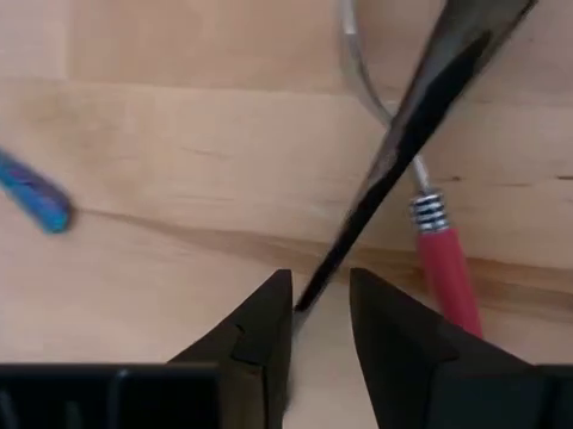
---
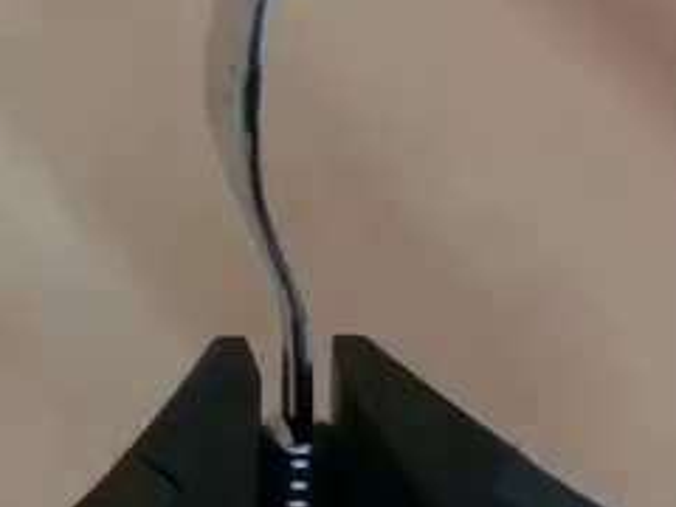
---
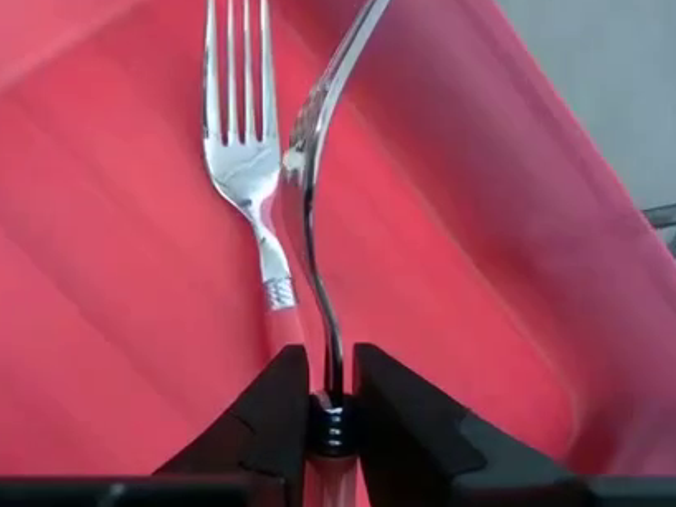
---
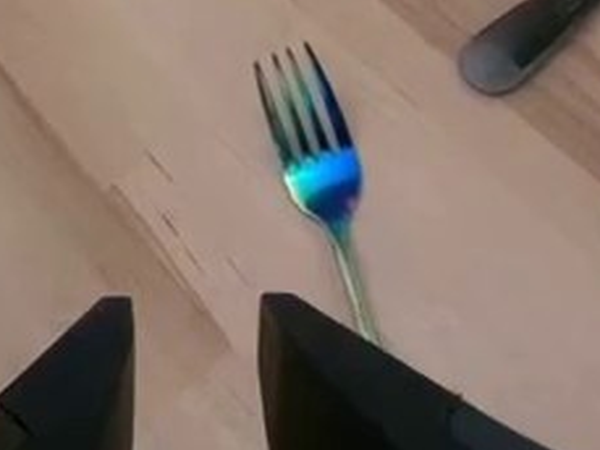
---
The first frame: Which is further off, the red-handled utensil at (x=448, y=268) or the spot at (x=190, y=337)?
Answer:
the spot at (x=190, y=337)
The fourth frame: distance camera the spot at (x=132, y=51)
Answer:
about 30.7 cm
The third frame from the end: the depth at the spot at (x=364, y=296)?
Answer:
about 14.5 cm
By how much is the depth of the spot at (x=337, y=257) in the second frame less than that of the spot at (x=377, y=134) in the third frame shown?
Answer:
5.7 cm
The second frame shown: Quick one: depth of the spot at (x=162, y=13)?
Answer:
about 13.9 cm
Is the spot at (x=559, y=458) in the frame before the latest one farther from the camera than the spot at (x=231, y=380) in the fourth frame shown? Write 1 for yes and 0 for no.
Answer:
0
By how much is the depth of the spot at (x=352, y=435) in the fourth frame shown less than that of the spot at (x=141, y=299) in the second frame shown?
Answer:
6.1 cm
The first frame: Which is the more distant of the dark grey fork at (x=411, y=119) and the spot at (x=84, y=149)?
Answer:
the spot at (x=84, y=149)
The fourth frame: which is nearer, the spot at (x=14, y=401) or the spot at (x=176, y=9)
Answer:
the spot at (x=14, y=401)
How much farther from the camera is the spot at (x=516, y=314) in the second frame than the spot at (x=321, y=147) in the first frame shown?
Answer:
3.6 cm
